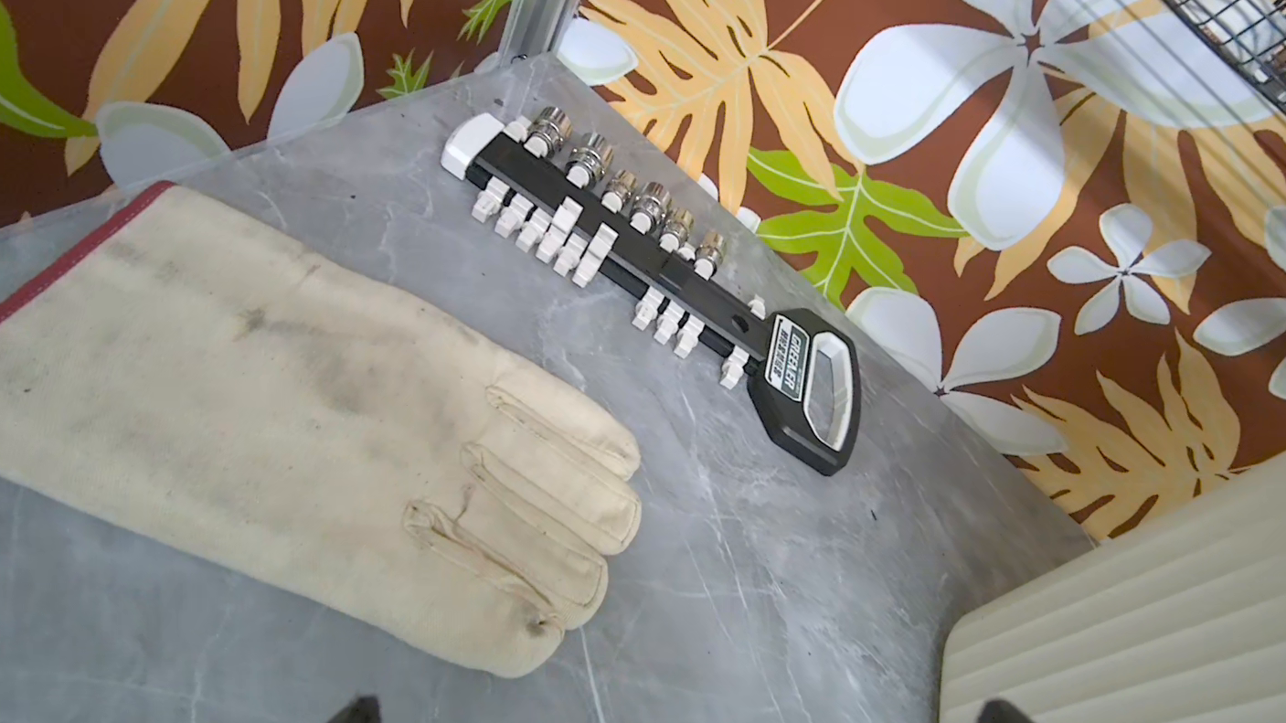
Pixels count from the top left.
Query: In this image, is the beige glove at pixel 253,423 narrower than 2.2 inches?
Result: No.
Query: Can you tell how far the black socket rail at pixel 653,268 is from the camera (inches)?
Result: 16.0 inches.
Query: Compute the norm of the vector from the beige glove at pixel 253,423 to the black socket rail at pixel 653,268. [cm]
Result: 24.2 centimetres.
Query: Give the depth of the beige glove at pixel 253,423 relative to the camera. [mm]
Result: 235 millimetres.
